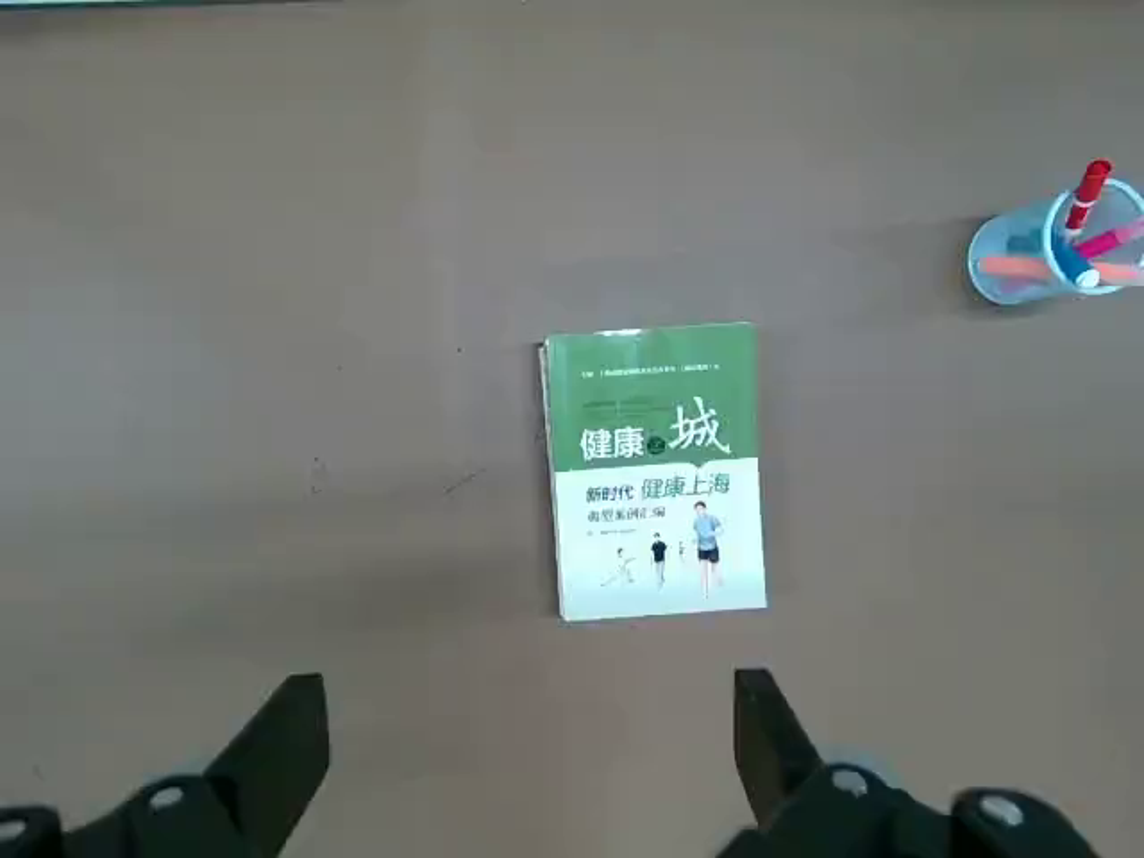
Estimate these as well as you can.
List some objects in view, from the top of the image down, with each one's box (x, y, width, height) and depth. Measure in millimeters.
1. light blue pen cup: [967, 179, 177, 127], 567 mm
2. green and white book: [540, 324, 227, 296], 573 mm

